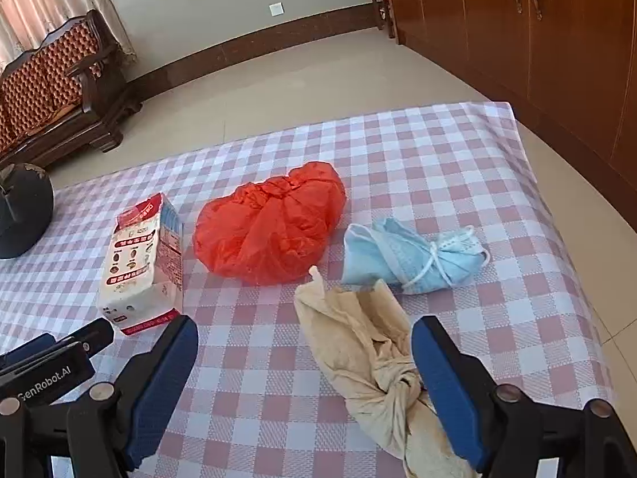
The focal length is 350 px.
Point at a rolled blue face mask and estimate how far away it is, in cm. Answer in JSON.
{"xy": [415, 255], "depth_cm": 16.7}
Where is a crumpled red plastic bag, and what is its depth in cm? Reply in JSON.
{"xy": [268, 221], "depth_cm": 19.0}
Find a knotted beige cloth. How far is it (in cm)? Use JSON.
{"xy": [373, 365], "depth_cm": 13.9}
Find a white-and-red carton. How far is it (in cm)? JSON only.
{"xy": [142, 264], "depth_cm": 21.8}
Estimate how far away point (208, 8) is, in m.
2.00
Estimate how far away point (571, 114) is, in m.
0.73
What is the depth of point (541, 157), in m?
0.87
